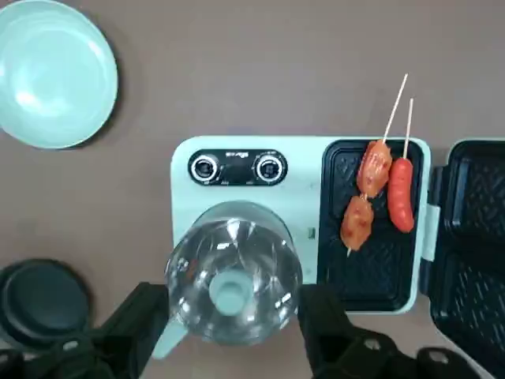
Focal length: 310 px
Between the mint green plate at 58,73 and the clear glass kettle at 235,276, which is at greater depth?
mint green plate
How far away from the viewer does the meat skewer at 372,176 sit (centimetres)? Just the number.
40
